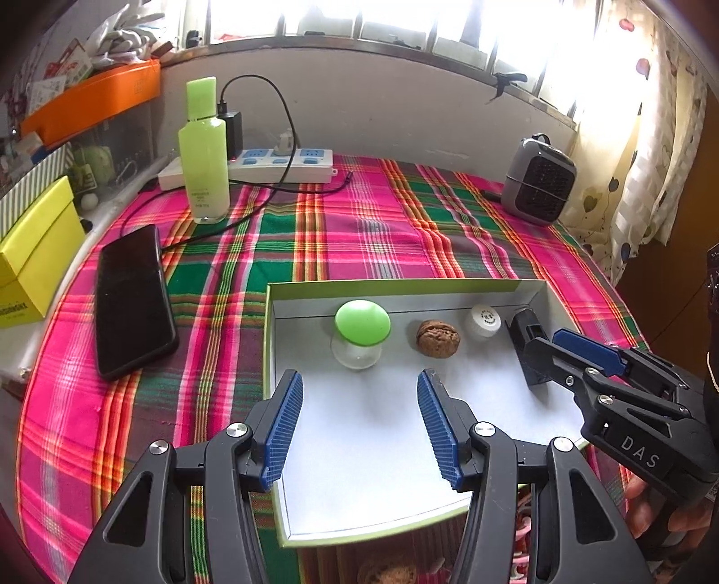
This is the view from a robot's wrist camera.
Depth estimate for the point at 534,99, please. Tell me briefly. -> Measured from the camera, the point at 534,99 is 0.395 m away.
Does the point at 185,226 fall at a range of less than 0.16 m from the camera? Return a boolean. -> False
